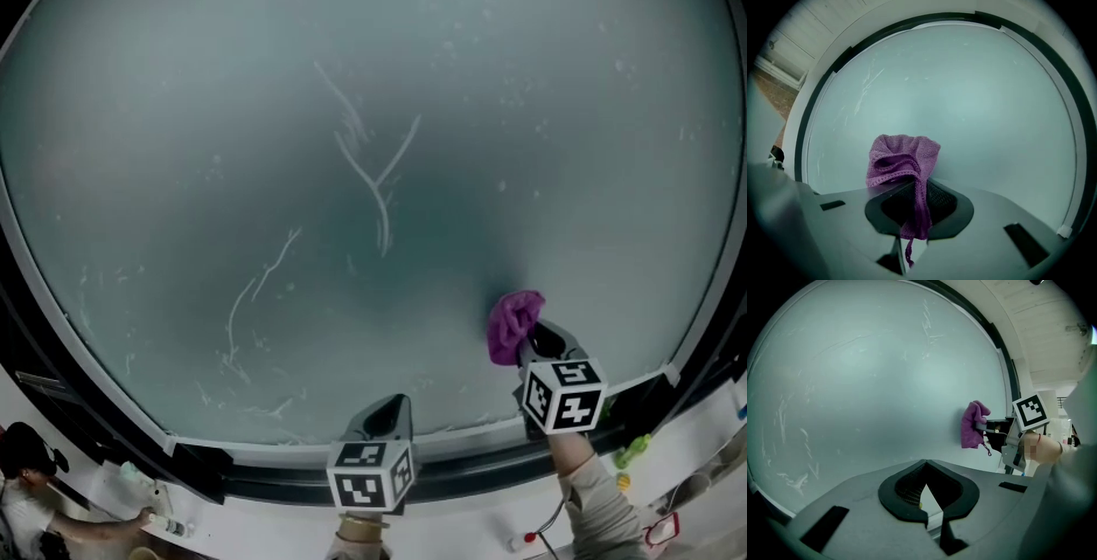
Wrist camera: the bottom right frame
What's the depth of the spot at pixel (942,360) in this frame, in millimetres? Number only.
200
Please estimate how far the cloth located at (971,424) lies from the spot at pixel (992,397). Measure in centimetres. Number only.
31.4
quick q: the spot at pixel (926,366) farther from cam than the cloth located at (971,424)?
no
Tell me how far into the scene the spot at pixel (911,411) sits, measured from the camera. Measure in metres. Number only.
0.164
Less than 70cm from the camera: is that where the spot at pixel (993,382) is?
yes
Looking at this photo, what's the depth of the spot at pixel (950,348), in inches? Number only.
8.5
